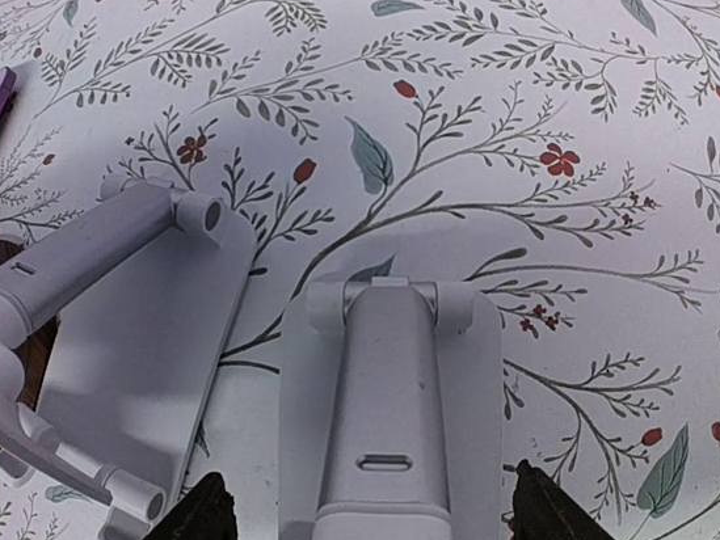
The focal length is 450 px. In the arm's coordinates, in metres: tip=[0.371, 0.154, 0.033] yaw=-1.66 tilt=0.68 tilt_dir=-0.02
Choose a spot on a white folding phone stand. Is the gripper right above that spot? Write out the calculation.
White folding phone stand: pixel (387, 403)
Going straight down, the gripper lands at: (375, 497)
Gap right in the picture ≈ 0.004 m
Gap up in the picture ≈ 0.023 m
Picture right, in the arm's axes = (cos(yaw), sin(yaw)) = (cos(-1.66), sin(-1.66)) = (-0.089, -0.996)
Picture up, in the arm's axes = (-sin(yaw), cos(yaw)) = (0.996, -0.089)
Move = gap right * picture right + gap up * picture up = 0.004 * (-0.089, -0.996) + 0.023 * (0.996, -0.089) = (0.023, -0.006) m
Target = tip + move = (0.371, 0.154) + (0.023, -0.006) = (0.394, 0.148) m
Length of the move = sqrt(0.023^2 + (-0.006)^2) = 0.024 m
Lined up (within 0.02 m)? 0.024 >= 0.02, so no
